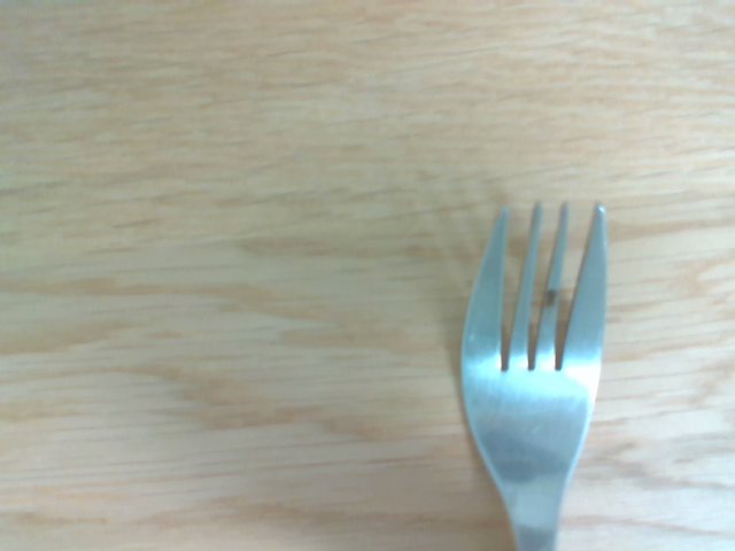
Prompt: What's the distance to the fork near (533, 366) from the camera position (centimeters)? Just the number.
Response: 14.1

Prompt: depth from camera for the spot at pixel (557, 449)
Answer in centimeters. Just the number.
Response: 13.9

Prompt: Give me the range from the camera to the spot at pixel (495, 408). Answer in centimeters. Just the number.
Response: 14.0

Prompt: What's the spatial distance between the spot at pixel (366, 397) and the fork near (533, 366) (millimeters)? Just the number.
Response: 35

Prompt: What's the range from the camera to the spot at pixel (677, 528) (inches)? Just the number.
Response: 5.8

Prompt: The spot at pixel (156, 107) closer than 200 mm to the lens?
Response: yes

